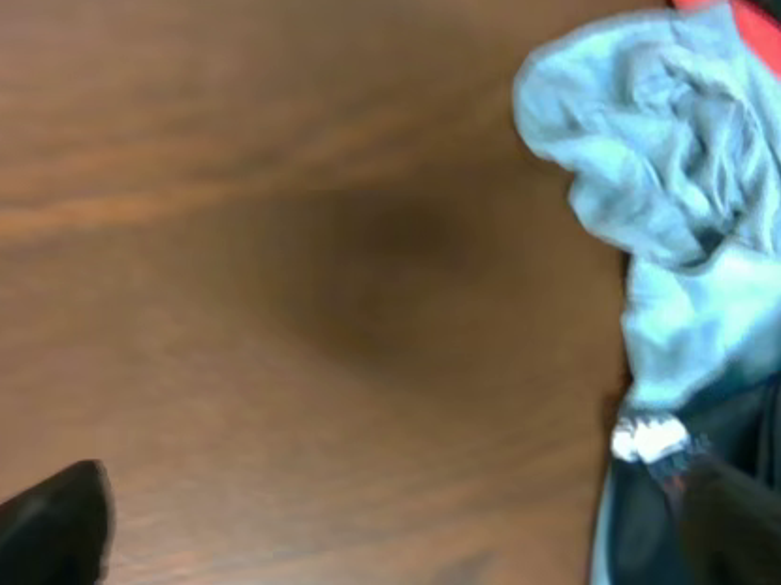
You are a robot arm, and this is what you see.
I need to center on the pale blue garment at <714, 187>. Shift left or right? Right for the pale blue garment at <714, 187>.
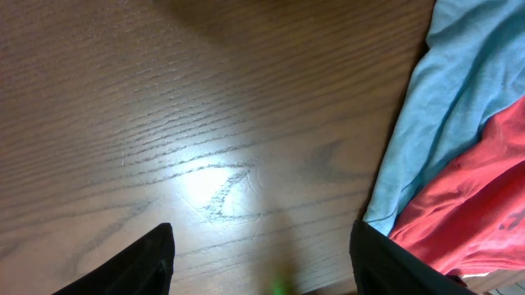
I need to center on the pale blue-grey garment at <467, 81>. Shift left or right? Right for the pale blue-grey garment at <467, 81>.
